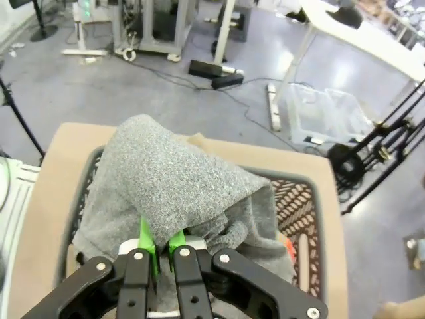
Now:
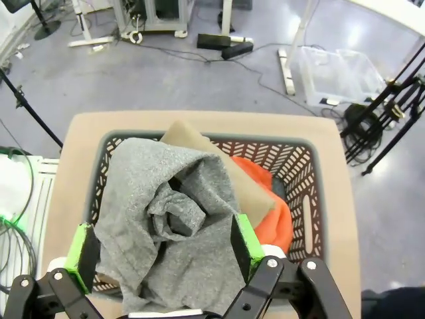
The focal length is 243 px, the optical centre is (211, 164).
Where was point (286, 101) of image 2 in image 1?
[271, 136]
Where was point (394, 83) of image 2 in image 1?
[382, 125]
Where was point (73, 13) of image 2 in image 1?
[72, 20]
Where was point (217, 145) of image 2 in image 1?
hidden
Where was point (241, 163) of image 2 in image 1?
hidden
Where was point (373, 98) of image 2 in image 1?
[358, 139]
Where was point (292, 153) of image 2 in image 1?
[291, 190]
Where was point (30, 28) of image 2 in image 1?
[27, 28]
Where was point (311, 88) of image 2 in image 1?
[296, 125]
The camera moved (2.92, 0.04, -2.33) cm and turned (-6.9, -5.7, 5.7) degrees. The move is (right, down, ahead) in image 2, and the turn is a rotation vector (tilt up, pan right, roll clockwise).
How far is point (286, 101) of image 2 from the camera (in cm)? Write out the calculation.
Match in image 1: (271, 136)
Lens distortion: small
Corrected for the turn = (271, 136) rotated by (6.9, 5.7, -5.7) degrees = (294, 97)
Shift in x = 294 - 286 = 8 px, too small to triangulate
Depth ≈ 160.7 cm
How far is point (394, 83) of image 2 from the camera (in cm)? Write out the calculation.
Match in image 1: (382, 125)
Lens distortion: too large to triangulate
Depth ≈ 84.2 cm
